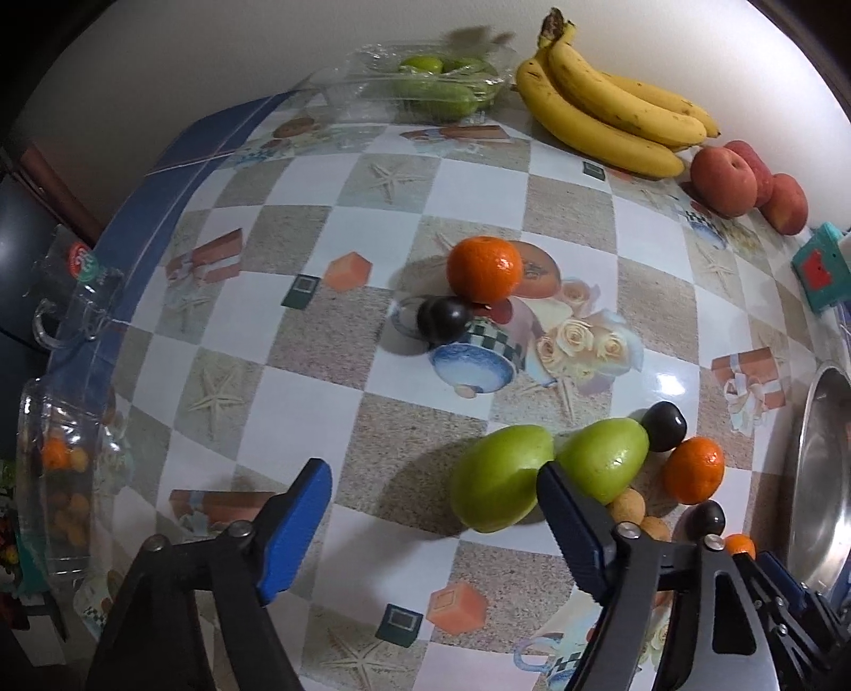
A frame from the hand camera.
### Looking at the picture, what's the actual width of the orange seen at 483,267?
~3.9 centimetres

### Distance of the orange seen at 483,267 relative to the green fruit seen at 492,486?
~10.1 centimetres

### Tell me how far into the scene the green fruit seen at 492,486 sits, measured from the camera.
~12.0 centimetres

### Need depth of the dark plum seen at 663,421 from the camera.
~13.7 centimetres

